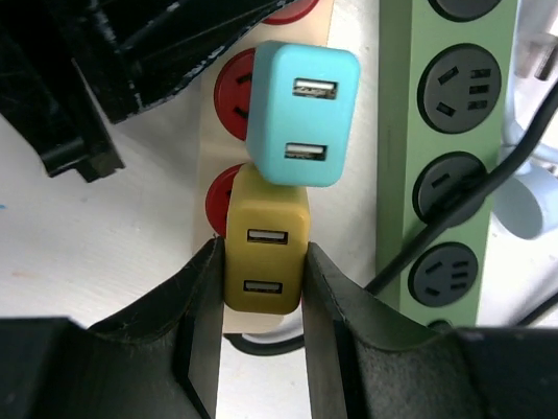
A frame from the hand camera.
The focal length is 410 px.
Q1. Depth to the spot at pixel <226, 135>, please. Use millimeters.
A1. I'd say 170 millimeters.

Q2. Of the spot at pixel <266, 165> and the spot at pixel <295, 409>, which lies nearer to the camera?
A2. the spot at pixel <266, 165>

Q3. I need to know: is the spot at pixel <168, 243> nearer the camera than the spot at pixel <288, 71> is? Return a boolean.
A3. false

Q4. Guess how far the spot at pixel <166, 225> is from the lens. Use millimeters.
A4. Looks like 201 millimeters.

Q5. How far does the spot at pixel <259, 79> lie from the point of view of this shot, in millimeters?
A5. Close to 127 millimeters.

